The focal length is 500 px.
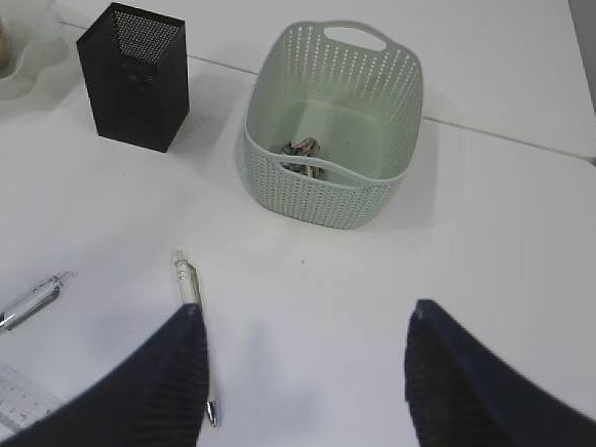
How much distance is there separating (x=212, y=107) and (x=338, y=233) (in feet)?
0.689

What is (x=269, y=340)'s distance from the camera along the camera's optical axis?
41.0cm

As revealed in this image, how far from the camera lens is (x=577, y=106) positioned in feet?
2.124

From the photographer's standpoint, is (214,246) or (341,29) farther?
(341,29)

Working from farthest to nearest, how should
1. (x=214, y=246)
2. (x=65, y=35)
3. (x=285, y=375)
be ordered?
(x=65, y=35), (x=214, y=246), (x=285, y=375)

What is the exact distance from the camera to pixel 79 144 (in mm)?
505

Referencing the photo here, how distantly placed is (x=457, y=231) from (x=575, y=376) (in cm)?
16.2

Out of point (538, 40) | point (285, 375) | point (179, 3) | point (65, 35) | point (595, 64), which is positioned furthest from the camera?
point (595, 64)

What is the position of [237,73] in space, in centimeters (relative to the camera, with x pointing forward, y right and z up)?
(60.4, -7.3, 18.1)

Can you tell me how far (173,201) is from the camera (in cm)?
47.9

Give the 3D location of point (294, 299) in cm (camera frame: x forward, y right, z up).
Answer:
(43.5, -0.3, -6.6)

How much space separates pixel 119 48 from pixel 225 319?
0.289 metres

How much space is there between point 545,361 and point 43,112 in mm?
534

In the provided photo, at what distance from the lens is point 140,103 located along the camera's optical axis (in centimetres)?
46.6

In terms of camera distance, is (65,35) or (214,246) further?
(65,35)

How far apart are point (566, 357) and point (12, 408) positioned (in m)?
0.434

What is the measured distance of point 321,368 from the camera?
0.402m

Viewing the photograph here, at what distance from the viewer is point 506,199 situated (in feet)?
1.763

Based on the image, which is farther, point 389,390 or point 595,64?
point 595,64

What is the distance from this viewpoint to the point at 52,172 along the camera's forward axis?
481 millimetres

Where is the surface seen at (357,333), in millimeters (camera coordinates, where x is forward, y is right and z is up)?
(424, 50, -92)

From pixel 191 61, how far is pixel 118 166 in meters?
0.184

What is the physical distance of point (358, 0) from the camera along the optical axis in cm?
73.1
